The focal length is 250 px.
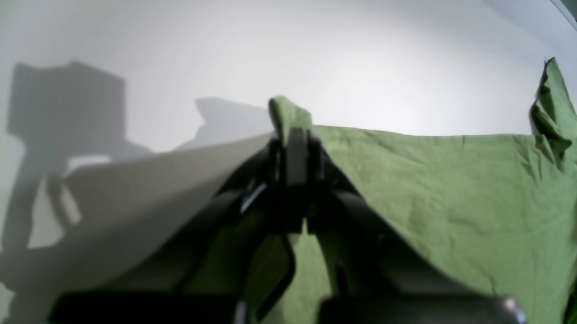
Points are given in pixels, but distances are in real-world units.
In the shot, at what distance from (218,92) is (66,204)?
0.094 metres

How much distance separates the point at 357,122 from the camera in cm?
18.9

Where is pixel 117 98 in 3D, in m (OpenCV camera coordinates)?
(-0.091, -0.035, 0.127)

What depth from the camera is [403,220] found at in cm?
19.2

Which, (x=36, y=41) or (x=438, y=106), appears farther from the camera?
(x=438, y=106)

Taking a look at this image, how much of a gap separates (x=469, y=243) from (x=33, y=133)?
0.308 metres

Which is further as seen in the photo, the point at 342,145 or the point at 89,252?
the point at 342,145

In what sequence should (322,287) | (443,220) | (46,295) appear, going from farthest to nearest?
(443,220) → (322,287) → (46,295)

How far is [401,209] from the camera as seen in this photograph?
19.3cm

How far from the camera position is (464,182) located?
0.754ft

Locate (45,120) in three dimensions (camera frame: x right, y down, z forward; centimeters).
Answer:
(-11.6, -2.1, 11.3)

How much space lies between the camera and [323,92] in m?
0.180

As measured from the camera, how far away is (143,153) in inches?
5.01

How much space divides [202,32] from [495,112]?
0.310 metres

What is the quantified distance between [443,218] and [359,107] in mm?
121

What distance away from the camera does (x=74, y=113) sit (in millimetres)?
118

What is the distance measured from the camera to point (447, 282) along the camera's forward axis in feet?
0.168

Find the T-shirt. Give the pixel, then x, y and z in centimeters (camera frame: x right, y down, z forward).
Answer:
(450, 189), at (14.2, 2.3, 22.0)
